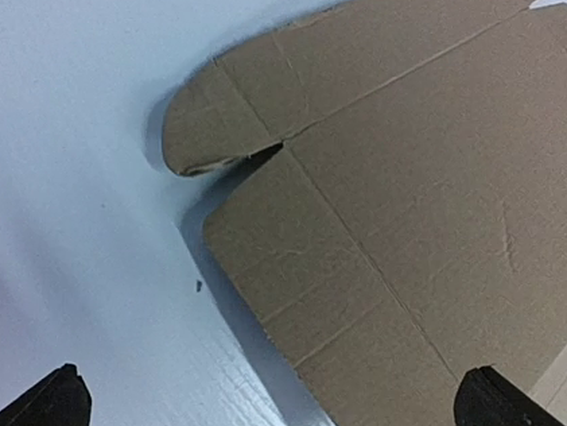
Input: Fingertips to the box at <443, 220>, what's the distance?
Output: approx 17.6 centimeters
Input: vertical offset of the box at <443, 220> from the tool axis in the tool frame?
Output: down by 4.2 centimeters
